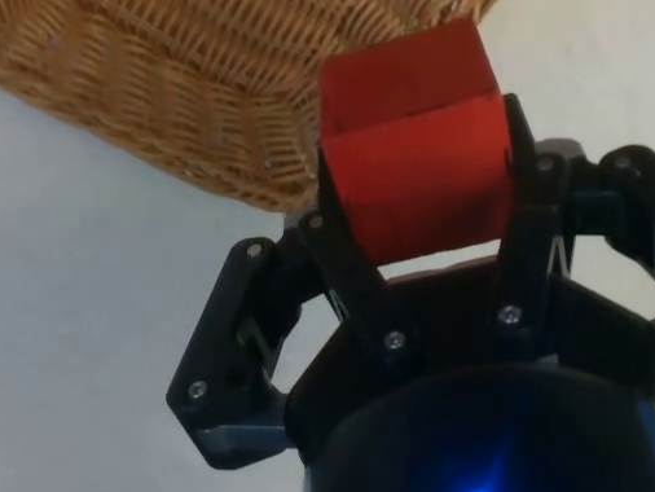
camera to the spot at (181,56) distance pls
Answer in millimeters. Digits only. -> 382
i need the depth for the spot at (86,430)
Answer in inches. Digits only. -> 22.0
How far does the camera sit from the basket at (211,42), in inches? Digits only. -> 15.0
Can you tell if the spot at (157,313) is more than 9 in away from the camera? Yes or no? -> Yes.
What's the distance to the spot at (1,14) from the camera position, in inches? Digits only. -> 13.0
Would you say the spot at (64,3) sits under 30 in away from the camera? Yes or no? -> Yes.
